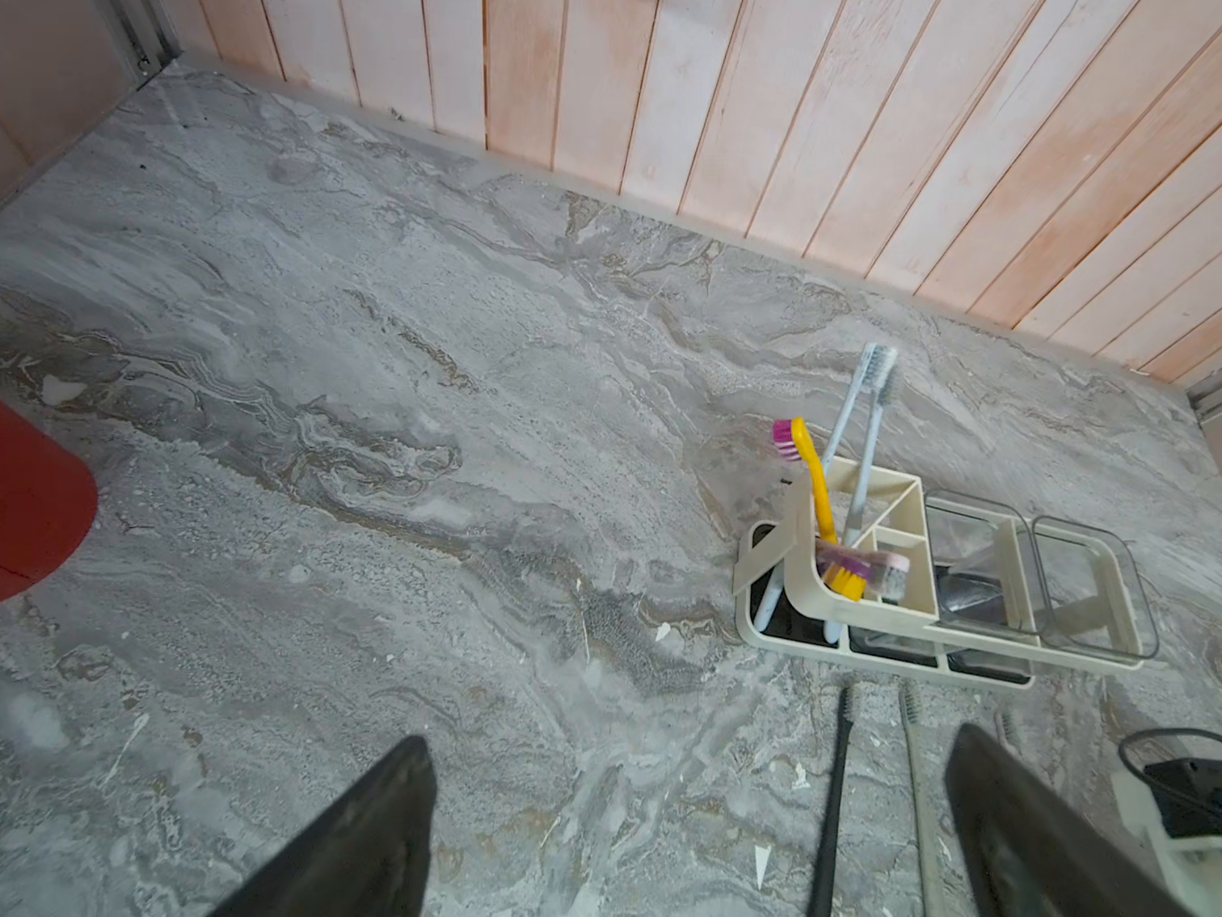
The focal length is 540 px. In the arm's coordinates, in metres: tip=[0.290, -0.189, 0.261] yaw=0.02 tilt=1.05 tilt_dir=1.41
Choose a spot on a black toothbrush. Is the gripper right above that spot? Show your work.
Black toothbrush: pixel (831, 805)
Spot straight below the gripper: (560, 785)
Error right in the image ≈ 0.162 m
Error up in the image ≈ -0.009 m
Image right, in the arm's axes = (cos(yaw), sin(yaw)) = (cos(0.02), sin(0.02)) = (1.000, 0.020)
Image up, in the arm's axes = (-sin(yaw), cos(yaw)) = (-0.020, 1.000)
Move = error right × image right + error up × image up = 0.162 × (1.000, 0.020) + (-0.009) × (-0.020, 1.000) = (0.162, -0.006) m
Target = tip + move = (0.290, -0.189) + (0.162, -0.006) = (0.452, -0.195) m
Distance to move = √(0.162² + (-0.006)²) = 0.162 m
Lined up (within 0.02 m)? 0.162 ≥ 0.02, so no
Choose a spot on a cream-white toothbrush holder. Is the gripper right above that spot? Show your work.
Cream-white toothbrush holder: pixel (885, 619)
Spot straight below the gripper: (560, 785)
Error right in the image ≈ 0.153 m
Error up in the image ≈ 0.070 m
Image right, in the arm's axes = (cos(yaw), sin(yaw)) = (cos(0.02), sin(0.02)) = (1.000, 0.020)
Image up, in the arm's axes = (-sin(yaw), cos(yaw)) = (-0.020, 1.000)
Move = error right × image right + error up × image up = 0.153 × (1.000, 0.020) + 0.070 × (-0.020, 1.000) = (0.152, 0.073) m
Target = tip + move = (0.290, -0.189) + (0.152, 0.073) = (0.442, -0.116) m
Distance to move = √(0.152² + 0.073²) = 0.169 m
Lined up (within 0.02 m)? 0.169 ≥ 0.02, so no
